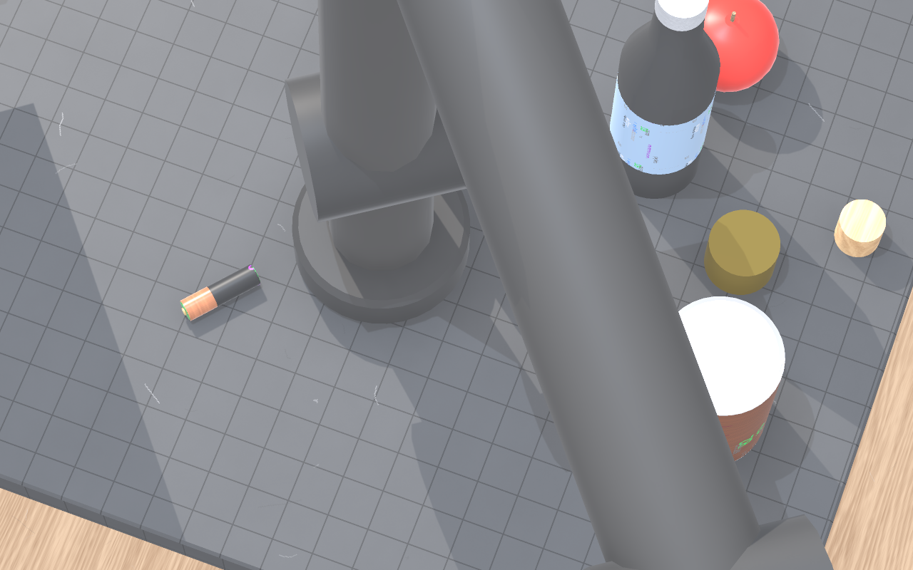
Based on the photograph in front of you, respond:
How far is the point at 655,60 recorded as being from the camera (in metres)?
1.73

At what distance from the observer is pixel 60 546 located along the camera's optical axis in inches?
96.78

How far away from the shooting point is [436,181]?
1688 mm

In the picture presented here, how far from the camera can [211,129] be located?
6.217ft

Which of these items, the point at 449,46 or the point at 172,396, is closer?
the point at 449,46

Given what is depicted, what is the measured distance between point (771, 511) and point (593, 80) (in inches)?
12.11

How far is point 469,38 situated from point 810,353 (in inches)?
27.40

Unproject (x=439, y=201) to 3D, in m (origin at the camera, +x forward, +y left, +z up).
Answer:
(1.841, 0.010, 0.052)

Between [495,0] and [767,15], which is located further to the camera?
[767,15]

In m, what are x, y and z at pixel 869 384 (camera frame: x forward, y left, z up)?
(1.839, -0.257, -0.062)

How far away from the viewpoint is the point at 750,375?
1.72m

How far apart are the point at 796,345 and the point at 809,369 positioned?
0.056ft

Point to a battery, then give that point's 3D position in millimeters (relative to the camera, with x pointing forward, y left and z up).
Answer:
(220,292), at (1840, 147, -5)

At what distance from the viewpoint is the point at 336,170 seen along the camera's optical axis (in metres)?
1.67

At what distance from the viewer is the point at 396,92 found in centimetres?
154.7

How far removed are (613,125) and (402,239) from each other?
15.6cm

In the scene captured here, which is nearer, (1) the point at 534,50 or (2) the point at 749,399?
(1) the point at 534,50

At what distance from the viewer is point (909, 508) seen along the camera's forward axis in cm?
247.9
